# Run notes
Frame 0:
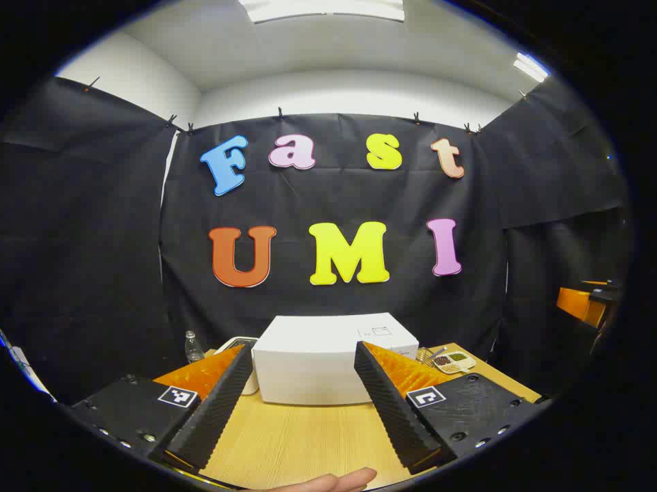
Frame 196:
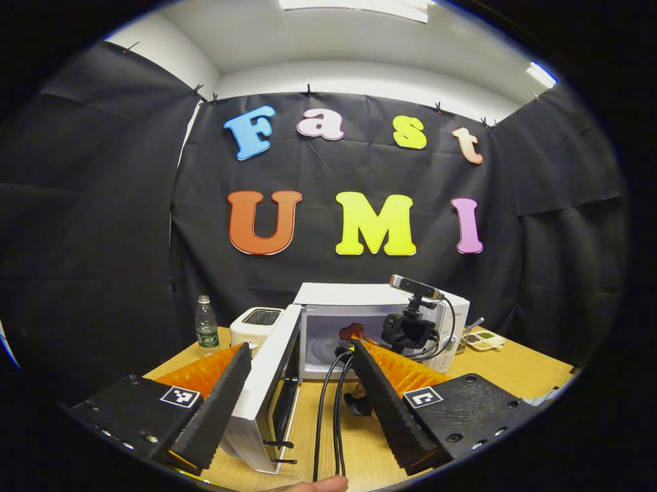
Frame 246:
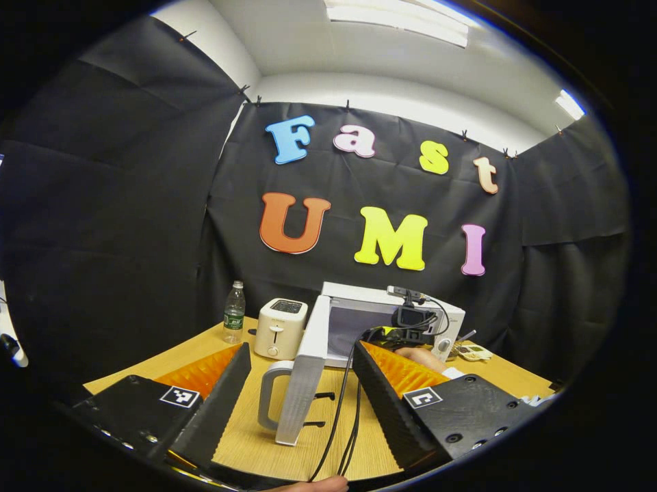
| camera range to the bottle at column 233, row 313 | 20.8 in |
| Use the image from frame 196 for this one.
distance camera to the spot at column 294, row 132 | 34.6 in |
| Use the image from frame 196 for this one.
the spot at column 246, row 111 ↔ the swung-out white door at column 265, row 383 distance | 47.8 in |
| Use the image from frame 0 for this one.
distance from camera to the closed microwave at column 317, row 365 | 16.4 in |
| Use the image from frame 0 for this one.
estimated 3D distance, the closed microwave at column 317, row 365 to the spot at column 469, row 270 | 33.7 in |
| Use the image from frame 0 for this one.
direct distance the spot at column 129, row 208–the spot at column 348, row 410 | 44.3 in |
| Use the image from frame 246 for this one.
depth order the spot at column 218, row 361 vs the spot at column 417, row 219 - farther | the spot at column 417, row 219 |
